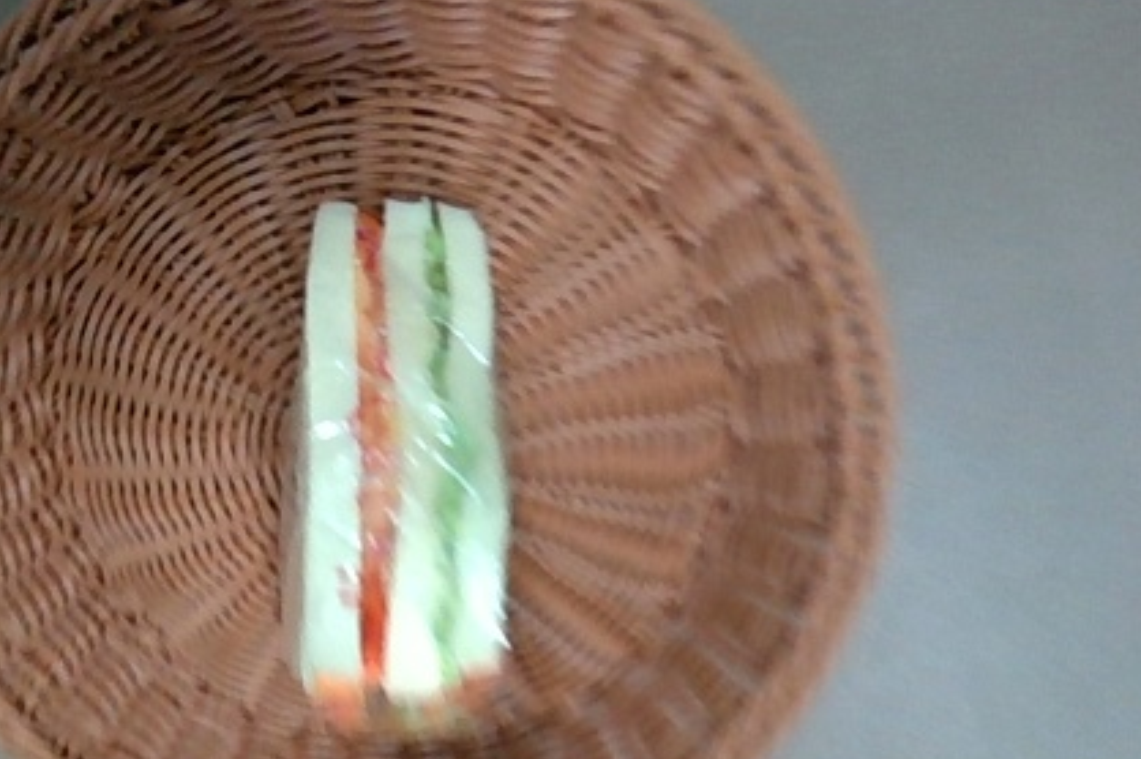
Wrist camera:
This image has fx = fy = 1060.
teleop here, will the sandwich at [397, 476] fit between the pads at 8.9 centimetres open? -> yes
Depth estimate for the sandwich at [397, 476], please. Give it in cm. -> 25.2 centimetres
